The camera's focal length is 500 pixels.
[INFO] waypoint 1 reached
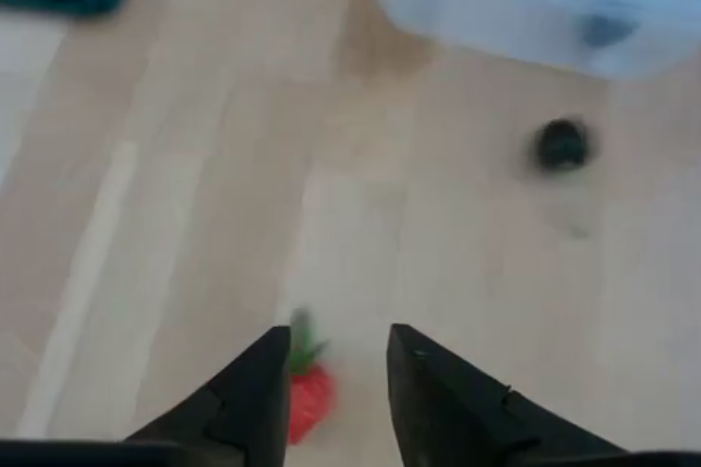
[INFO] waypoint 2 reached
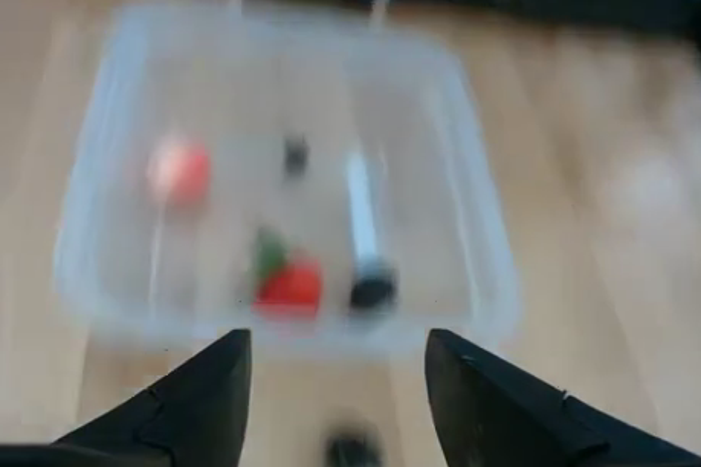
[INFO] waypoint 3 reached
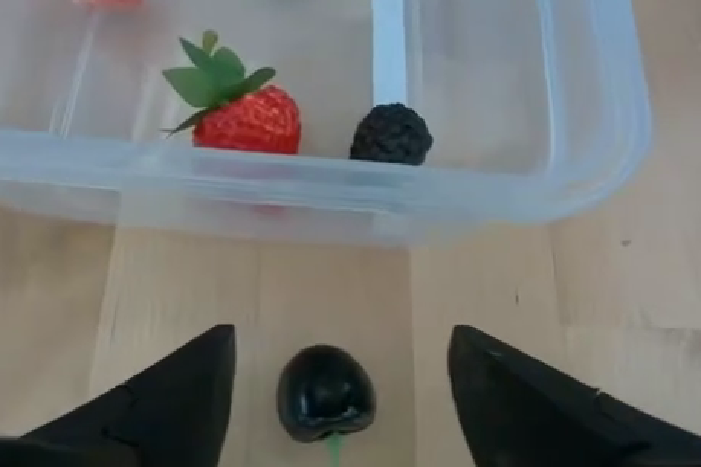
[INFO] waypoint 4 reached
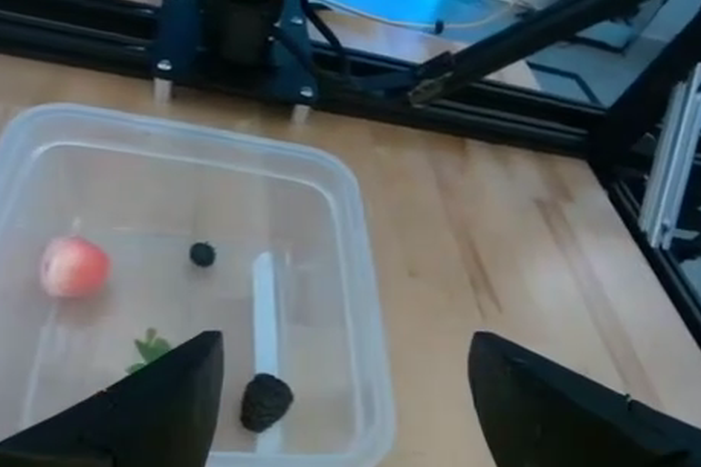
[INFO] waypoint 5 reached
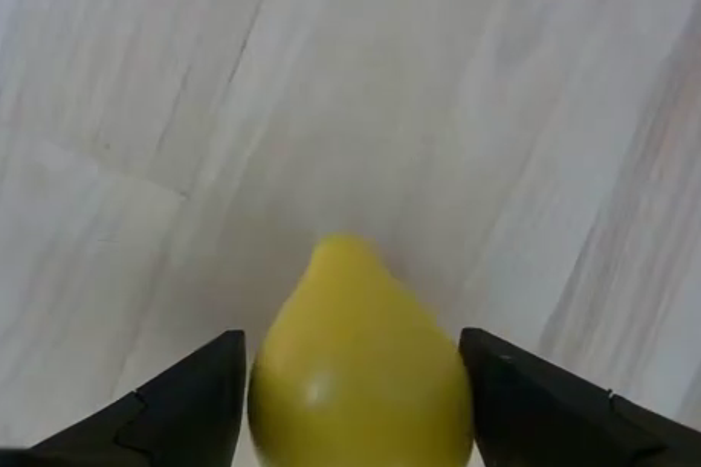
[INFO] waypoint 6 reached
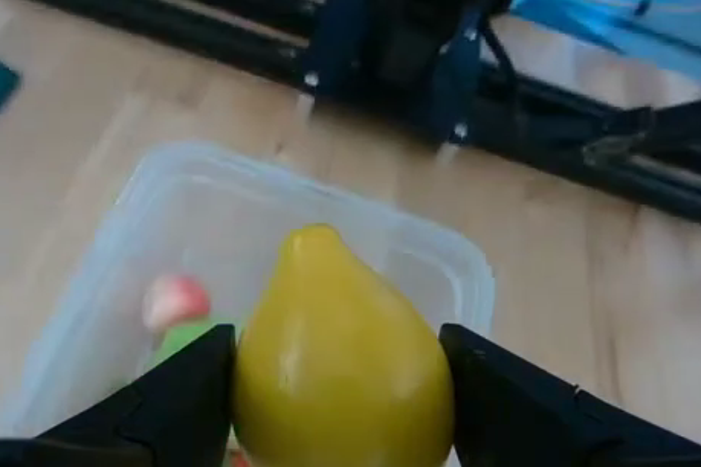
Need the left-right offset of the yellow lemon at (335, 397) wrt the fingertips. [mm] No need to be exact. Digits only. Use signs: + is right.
-3
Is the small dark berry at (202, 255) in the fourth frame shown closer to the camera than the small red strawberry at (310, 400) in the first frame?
No
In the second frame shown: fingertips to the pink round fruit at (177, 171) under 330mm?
Yes
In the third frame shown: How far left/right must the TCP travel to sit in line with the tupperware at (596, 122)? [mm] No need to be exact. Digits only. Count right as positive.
50
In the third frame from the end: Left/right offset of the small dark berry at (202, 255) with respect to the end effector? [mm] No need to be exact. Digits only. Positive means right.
-62
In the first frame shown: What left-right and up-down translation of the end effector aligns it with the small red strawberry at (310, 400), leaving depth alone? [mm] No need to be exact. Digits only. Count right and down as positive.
(-4, 56)
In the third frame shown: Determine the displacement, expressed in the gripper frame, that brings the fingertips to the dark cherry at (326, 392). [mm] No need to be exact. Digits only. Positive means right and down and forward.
(-2, 18, 10)
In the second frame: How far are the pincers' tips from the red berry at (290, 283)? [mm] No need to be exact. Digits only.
112
